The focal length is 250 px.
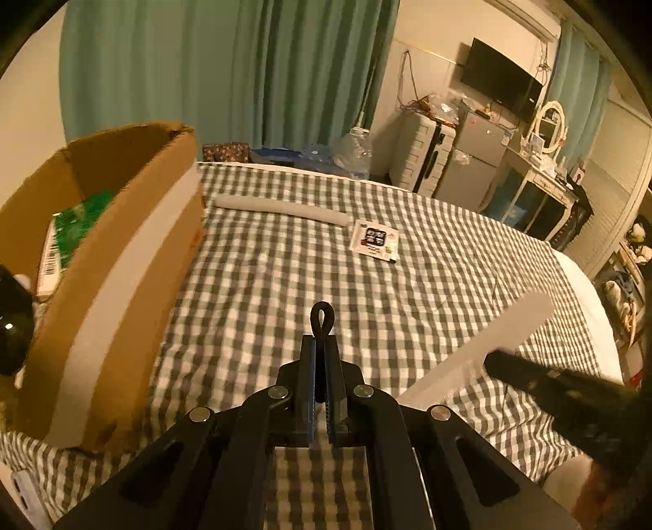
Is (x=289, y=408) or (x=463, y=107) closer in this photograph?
(x=289, y=408)

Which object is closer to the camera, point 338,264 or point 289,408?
point 289,408

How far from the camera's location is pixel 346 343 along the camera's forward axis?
22.0 cm

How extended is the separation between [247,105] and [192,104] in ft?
2.441

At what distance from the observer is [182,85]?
2.208 ft

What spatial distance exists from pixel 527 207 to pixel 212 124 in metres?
2.352

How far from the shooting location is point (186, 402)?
0.523ft

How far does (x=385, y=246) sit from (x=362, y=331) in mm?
128

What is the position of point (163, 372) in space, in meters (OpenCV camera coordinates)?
(-0.130, 0.081, 0.171)

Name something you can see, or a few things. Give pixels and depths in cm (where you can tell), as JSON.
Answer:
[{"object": "white foam tube", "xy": [281, 209], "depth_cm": 32.2}, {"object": "mirror", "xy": [548, 122]}, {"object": "suitcase", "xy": [424, 163], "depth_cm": 135.7}, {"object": "checked bedspread", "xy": [285, 294], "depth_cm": 24.3}, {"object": "green pack", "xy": [78, 222]}, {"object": "cardboard box", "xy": [135, 261]}]

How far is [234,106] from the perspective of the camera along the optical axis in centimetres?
127.3

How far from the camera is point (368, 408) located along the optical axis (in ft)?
0.230

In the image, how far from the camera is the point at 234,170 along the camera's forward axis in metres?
0.351

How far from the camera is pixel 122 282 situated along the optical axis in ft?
0.437

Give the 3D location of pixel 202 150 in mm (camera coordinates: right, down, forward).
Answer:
(-614, -671, 1111)

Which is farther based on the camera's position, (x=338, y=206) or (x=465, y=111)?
(x=465, y=111)

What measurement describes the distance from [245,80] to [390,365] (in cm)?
181.0

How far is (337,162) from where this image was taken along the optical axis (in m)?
1.354
